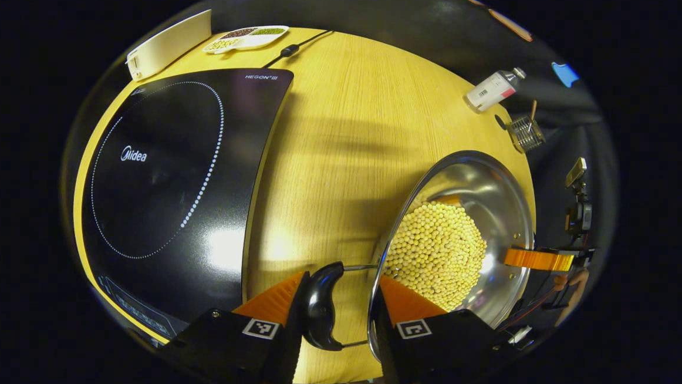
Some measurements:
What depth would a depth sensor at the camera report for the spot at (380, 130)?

20.8 centimeters

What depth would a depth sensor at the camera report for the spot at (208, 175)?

12.0 centimeters

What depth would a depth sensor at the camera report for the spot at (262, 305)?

8.0 centimeters

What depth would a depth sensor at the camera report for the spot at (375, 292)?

10.0 centimeters

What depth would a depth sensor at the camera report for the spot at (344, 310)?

15.2 centimeters

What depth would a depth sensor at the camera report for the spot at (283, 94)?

14.7 centimeters

